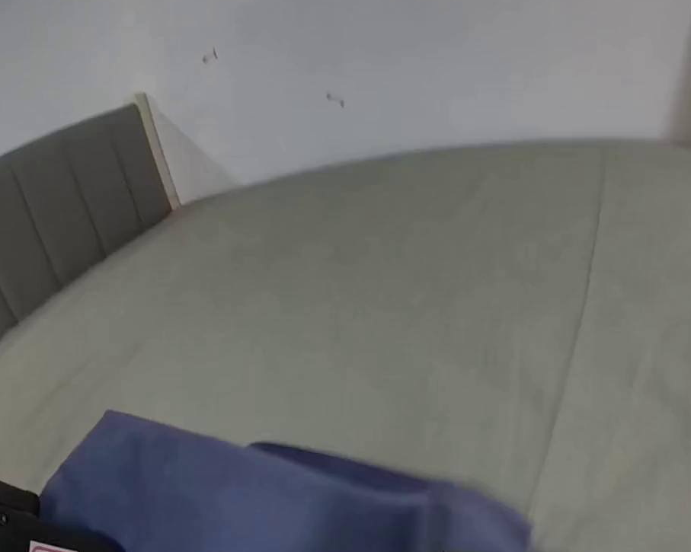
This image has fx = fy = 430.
depth reading for point (x=567, y=301)	29.6 centimeters
viewer distance to point (x=81, y=389)	39.6 centimeters
camera proximity point (x=398, y=317) vs point (x=468, y=441)	point (x=468, y=441)
